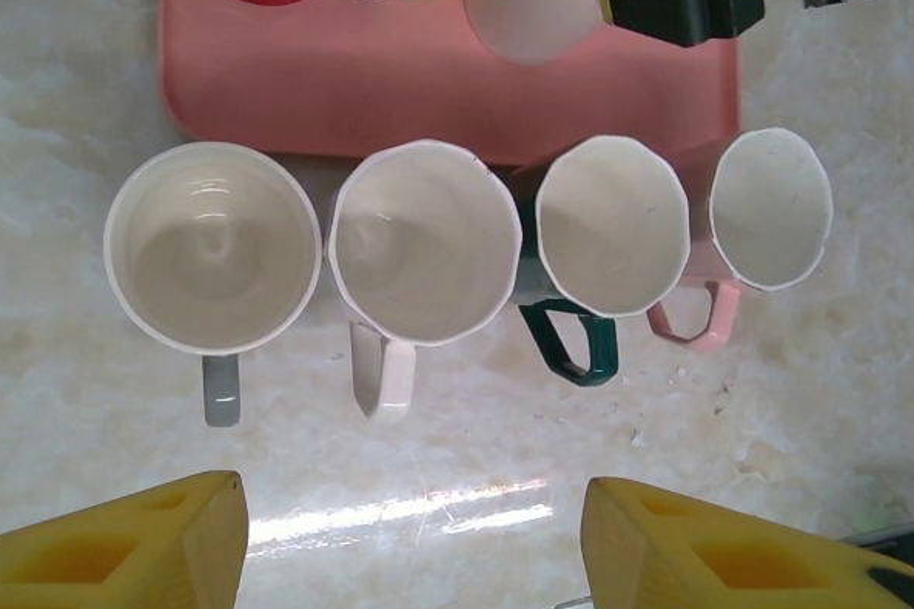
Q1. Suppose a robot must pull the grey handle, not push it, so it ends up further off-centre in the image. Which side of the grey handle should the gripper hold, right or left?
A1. left

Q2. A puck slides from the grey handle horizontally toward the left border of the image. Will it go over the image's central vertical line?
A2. no

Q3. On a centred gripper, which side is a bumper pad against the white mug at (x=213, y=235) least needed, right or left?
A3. right

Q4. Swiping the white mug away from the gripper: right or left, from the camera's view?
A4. left

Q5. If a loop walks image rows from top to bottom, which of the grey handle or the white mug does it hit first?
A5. the white mug

